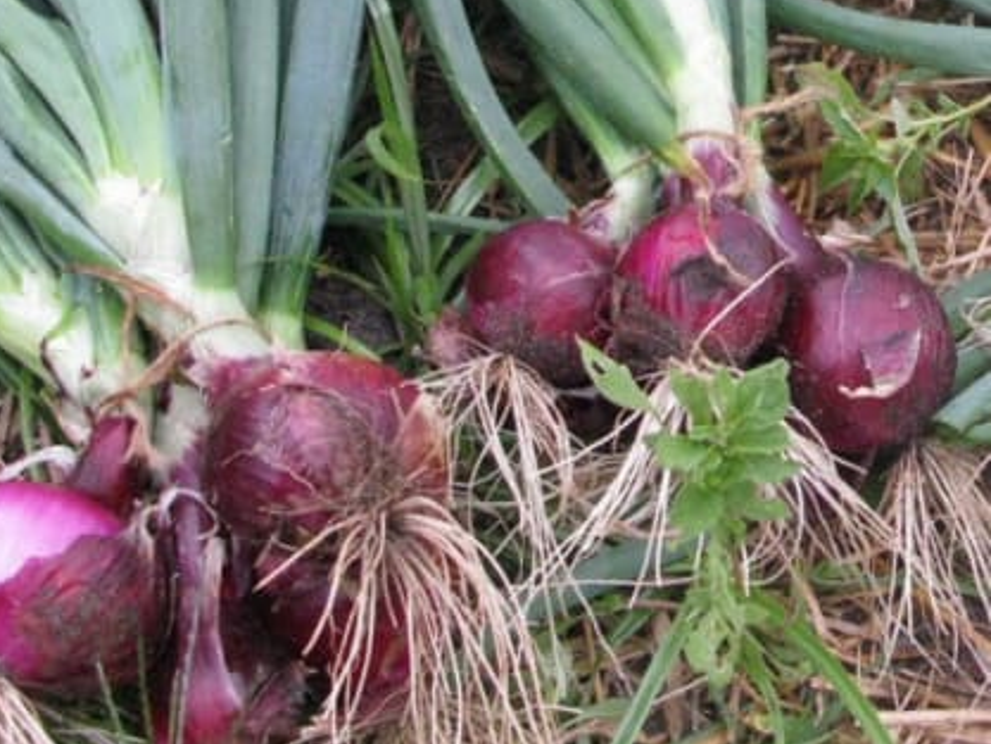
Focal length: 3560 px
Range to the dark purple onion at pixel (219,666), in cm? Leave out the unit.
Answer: 95.4
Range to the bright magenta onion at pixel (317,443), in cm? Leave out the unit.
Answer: 95.7
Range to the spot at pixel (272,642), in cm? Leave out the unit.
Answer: 97.2
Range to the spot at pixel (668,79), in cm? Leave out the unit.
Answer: 105.6
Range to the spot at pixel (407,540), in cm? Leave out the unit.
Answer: 96.5
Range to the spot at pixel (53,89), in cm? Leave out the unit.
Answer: 104.5
